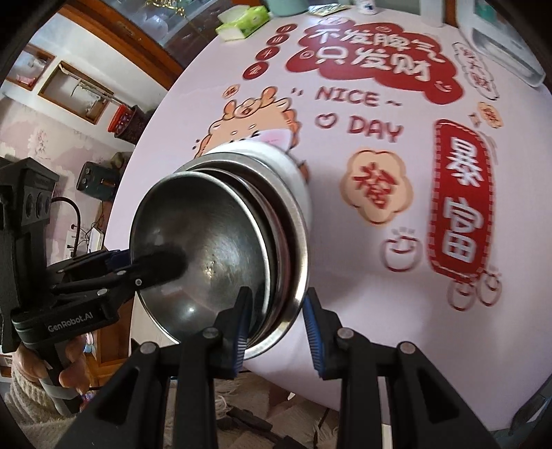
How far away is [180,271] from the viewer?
14.6 cm

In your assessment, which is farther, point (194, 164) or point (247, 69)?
point (247, 69)

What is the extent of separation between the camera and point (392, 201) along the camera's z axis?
0.205 m

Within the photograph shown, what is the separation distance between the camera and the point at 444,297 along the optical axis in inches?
6.55

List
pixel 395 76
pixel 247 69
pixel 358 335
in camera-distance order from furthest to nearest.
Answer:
1. pixel 247 69
2. pixel 395 76
3. pixel 358 335

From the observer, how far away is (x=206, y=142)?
0.323 meters

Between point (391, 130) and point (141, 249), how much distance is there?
30.1 centimetres

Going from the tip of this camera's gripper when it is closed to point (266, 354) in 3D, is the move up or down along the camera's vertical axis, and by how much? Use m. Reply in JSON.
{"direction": "down", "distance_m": 0.103}

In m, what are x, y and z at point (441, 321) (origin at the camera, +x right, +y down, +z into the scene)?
(0.177, 0.090, 0.163)

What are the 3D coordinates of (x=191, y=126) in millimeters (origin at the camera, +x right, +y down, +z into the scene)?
(-170, -220, 352)

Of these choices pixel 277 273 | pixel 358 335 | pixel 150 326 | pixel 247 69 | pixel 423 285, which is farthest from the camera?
pixel 150 326

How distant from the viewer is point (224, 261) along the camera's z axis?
5.60 inches

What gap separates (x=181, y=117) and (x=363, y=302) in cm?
48.2

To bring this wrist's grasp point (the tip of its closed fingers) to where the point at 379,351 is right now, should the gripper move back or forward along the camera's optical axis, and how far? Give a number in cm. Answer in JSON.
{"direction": "back", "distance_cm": 6.2}

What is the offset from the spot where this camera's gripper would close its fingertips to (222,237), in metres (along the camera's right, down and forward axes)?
(-0.038, -0.036, 0.010)

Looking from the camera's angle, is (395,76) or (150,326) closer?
(395,76)

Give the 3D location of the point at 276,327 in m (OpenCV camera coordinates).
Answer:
(0.000, 0.053, 0.117)

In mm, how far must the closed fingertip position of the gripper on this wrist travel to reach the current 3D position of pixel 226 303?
39

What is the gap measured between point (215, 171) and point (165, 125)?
41.6cm

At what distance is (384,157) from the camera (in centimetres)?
21.5

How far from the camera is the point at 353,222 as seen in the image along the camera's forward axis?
218 mm

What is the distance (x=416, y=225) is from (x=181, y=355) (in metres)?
0.233

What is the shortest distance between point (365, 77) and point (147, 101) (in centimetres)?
165.0

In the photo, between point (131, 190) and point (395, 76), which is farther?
point (131, 190)

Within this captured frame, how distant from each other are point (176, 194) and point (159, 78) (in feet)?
4.519

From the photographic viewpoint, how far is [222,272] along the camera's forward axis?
5.64 inches

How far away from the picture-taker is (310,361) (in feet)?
0.679
